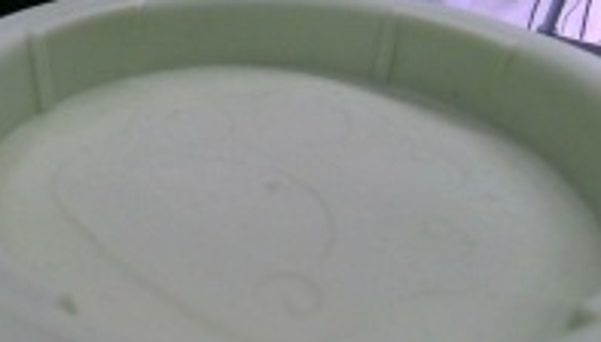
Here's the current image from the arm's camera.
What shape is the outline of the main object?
It has a round outline, seen at an angle so that it looks like an oval.
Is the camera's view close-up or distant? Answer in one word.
Close-up
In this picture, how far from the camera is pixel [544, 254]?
Pixel [544, 254] sits 9.2 centimetres from the camera.
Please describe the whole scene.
A pale, greenish-white round object with a raised rim fills most of the view. Its flat inner surface has faint curling lines on it, and the rim has a few vertical ridges. The picture is blurry, with a small bright purplish area and some dark lines in the top right corner.
